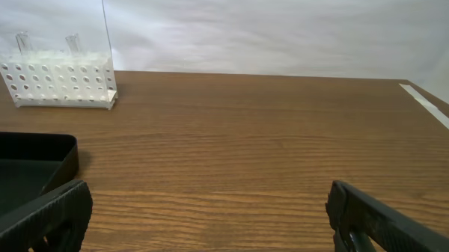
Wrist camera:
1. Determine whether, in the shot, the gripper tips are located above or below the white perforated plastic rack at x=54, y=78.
below
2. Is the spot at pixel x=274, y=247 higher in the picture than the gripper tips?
no
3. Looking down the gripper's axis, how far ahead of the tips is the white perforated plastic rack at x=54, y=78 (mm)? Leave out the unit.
335
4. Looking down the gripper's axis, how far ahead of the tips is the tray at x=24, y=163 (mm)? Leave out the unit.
188
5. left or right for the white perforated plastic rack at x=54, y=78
left
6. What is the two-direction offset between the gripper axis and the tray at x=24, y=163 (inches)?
left 10.1 and down 5.4
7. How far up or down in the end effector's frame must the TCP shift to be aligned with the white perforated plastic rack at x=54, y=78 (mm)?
down 67
